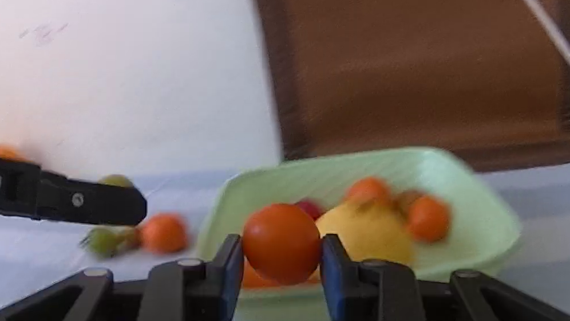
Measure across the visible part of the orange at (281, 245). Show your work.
Real span ≈ 2.6 cm
Edge pixels: (281, 203), (281, 284)
Span in pixels = 284 - 203 = 81 px
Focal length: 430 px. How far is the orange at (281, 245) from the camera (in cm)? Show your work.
Depth = focal length × real span / span in pixels = 430 × 2.6 / 81 = 13.8 cm
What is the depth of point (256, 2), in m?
0.463
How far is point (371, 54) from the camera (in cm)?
46.4
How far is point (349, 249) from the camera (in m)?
0.217
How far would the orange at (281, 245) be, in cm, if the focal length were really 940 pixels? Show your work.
Depth = focal length × real span / span in pixels = 940 × 2.6 / 81 = 30.2 cm
